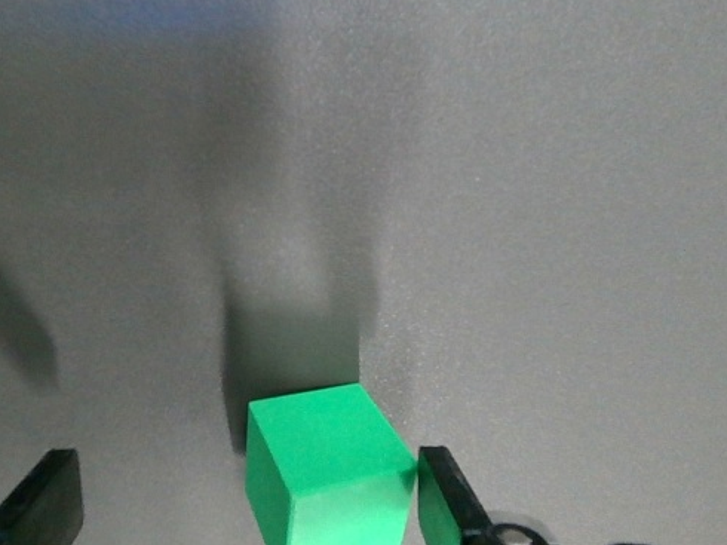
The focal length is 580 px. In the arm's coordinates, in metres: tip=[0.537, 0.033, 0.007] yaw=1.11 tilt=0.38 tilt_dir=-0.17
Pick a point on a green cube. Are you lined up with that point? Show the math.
Green cube: pixel (325, 483)
Spot straight below the gripper: (250, 485)
Offset right in the image ≈ 0.018 m
Offset up in the image ≈ 0.022 m
Image right, in the arm's axes = (cos(yaw), sin(yaw)) = (cos(1.11), sin(1.11)) = (0.445, 0.896)
Image up, in the arm's axes = (-sin(yaw), cos(yaw)) = (-0.896, 0.445)
Move = offset right × image right + offset up × image up = 0.018 × (0.445, 0.896) + 0.022 × (-0.896, 0.445) = (-0.012, 0.026) m
New position = tip + move = (0.537, 0.033) + (-0.012, 0.026) = (0.525, 0.059) m
Length of the move = √((-0.012)² + 0.026²) = 0.029 m
Lined up (within 0.02 m)? 0.029 ≥ 0.02, so no
